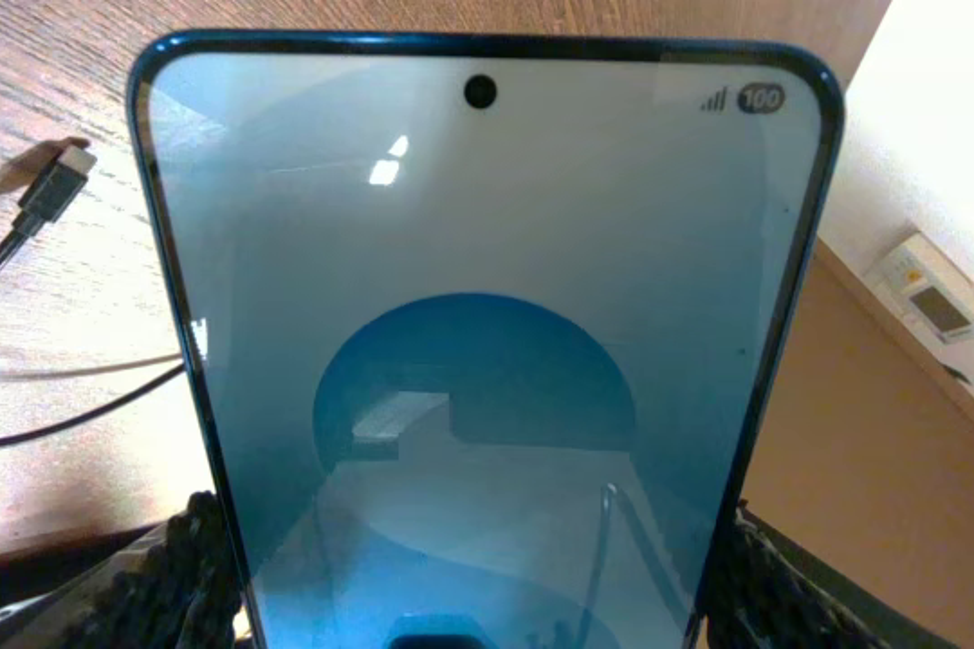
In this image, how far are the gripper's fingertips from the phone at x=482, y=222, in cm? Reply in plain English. The distance separating the phone at x=482, y=222 from the fingertips is 5.2 cm.
